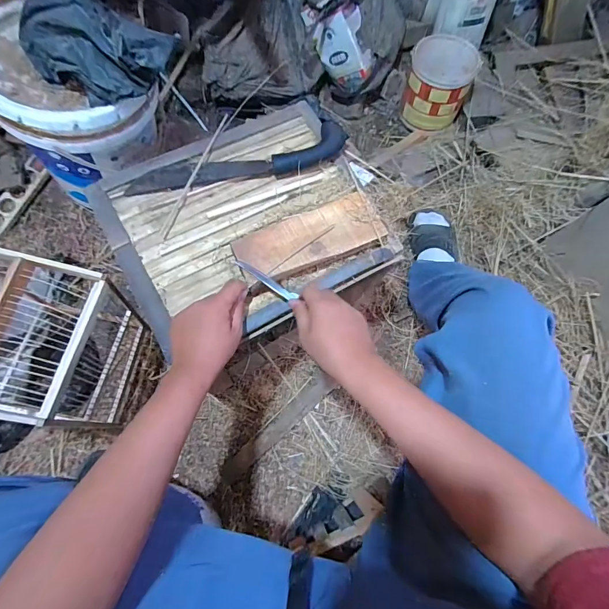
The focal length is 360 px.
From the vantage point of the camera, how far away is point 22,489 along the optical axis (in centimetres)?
34.7

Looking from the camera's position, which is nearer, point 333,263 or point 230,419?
point 333,263

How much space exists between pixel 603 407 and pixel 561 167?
61.8cm

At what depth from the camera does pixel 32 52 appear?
63.5cm

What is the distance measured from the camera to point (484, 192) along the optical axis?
930mm

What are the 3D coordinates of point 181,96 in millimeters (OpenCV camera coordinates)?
(-374, -637, 1107)

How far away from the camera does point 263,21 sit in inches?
39.61

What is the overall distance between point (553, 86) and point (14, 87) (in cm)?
134.8

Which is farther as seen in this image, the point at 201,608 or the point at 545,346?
the point at 545,346

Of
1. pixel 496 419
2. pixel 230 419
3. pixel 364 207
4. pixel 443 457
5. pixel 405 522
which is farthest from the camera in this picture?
pixel 230 419

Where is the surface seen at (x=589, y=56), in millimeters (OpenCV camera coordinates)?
(855, -745, 1039)

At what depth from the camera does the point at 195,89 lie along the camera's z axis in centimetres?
111.0

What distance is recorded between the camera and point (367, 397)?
40.0 cm

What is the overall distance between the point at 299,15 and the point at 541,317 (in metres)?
1.048

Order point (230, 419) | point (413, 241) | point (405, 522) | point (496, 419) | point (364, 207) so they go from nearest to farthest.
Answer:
point (496, 419), point (405, 522), point (364, 207), point (230, 419), point (413, 241)

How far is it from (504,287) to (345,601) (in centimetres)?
38.7

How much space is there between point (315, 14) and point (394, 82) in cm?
29.6

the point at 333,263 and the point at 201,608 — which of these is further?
the point at 333,263

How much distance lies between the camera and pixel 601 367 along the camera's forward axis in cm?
78.0

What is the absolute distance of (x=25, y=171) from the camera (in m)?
0.936

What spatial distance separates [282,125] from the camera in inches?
25.52

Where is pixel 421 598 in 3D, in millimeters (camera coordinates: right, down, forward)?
(120, 301, 375)

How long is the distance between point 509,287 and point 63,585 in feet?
1.623
